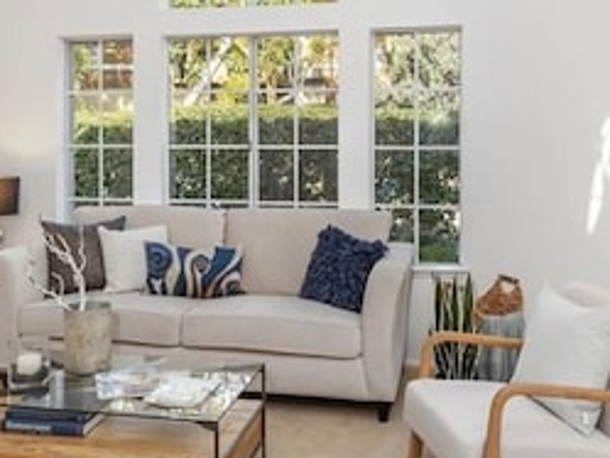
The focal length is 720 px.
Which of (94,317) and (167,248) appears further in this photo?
(167,248)

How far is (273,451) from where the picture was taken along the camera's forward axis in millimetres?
3269

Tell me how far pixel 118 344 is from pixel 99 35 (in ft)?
7.12

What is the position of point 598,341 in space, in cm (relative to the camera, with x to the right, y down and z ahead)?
(100, 37, 250)

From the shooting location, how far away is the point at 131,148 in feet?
16.4

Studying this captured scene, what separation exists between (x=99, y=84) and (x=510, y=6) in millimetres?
2817

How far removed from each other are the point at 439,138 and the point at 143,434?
8.58 ft

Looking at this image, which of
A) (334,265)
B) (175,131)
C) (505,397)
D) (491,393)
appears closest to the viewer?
(505,397)

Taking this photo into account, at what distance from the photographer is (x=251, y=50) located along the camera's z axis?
4.73m

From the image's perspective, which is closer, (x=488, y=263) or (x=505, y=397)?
(x=505, y=397)

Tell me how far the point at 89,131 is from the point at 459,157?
101 inches

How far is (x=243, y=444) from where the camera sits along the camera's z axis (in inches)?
111

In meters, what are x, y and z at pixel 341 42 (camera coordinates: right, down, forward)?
(0.23, -1.18, 4.46)

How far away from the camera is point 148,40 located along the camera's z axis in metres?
4.77

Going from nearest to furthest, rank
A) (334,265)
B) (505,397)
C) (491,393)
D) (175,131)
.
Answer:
1. (505,397)
2. (491,393)
3. (334,265)
4. (175,131)

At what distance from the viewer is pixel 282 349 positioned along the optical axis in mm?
3743

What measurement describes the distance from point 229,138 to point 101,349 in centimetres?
212

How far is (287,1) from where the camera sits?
4584 millimetres

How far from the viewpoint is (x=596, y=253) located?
424 centimetres

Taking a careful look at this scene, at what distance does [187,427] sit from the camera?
2871 mm

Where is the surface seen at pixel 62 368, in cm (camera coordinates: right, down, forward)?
(-104, 59, 321)

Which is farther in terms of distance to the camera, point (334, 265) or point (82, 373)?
point (334, 265)

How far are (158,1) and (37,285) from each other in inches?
79.3
